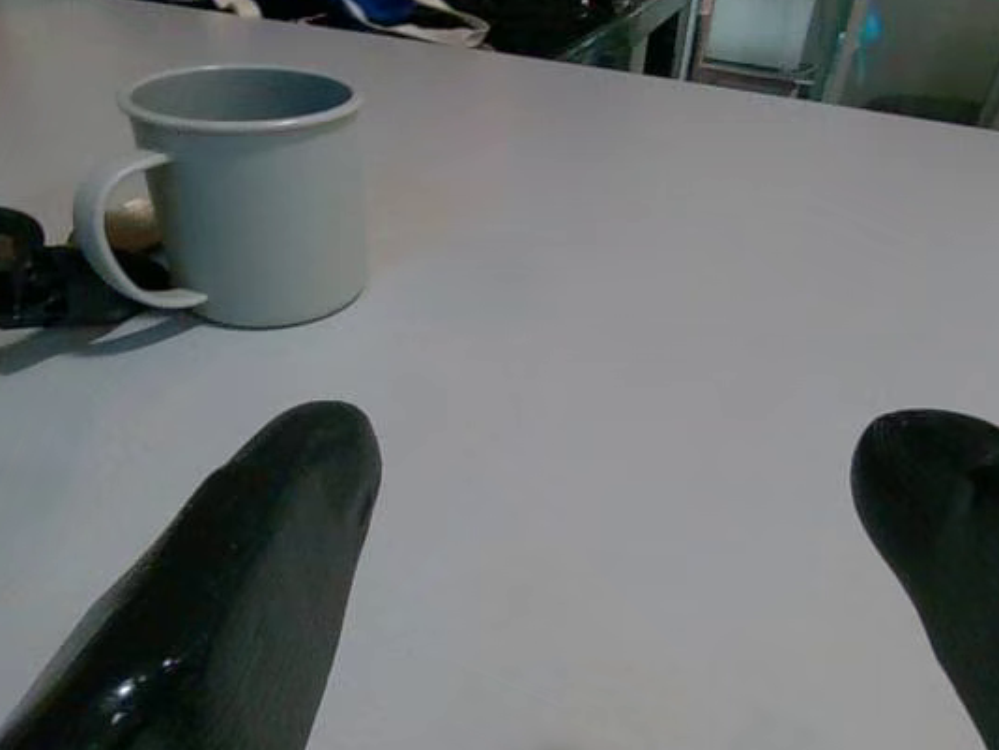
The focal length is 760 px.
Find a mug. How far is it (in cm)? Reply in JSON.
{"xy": [249, 152], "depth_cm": 25.0}
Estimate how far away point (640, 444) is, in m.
0.248
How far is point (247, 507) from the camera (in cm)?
7.1
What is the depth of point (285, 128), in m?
0.254
